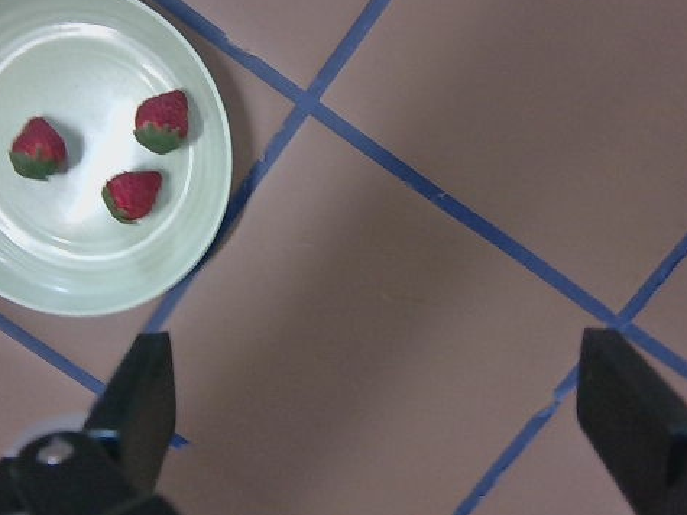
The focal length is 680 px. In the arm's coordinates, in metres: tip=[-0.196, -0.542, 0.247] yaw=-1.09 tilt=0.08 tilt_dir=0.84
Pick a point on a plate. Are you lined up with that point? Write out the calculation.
Plate: pixel (71, 52)
Where the gripper would land: (366, 194)
Error right in the picture ≈ -0.178 m
Error up in the picture ≈ 0.089 m
Picture right, in the arm's axes = (cos(yaw), sin(yaw)) = (cos(-1.09), sin(-1.09)) = (0.462, -0.887)
Picture up, in the arm's axes = (-sin(yaw), cos(yaw)) = (0.887, 0.462)
Move = error right * picture right + error up * picture up = -0.178 * (0.462, -0.887) + 0.089 * (0.887, 0.462) = (-0.003, 0.199) m
Goal = tip + move = (-0.196, -0.542) + (-0.003, 0.199) = (-0.199, -0.343) m
Distance to move = sqrt((-0.003)^2 + 0.199^2) = 0.199 m
Lined up (within 0.02 m)? 0.199 >= 0.02, so no
